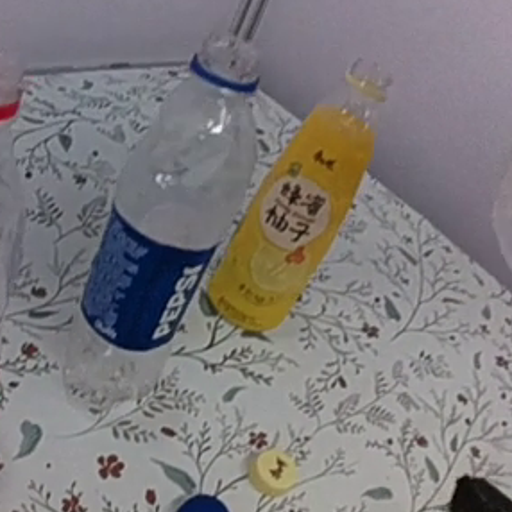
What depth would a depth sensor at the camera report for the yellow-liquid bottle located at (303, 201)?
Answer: ~398 mm
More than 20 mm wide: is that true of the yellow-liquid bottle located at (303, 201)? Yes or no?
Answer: yes
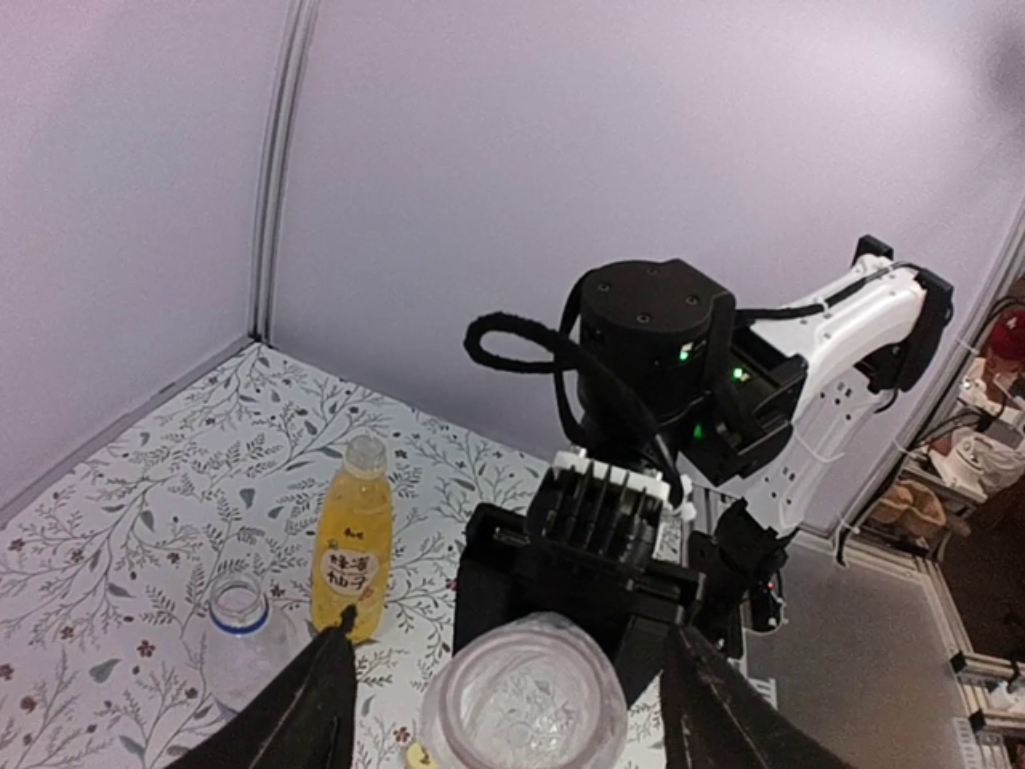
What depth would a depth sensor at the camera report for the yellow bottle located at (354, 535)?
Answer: ~377 mm
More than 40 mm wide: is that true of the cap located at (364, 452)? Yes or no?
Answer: no
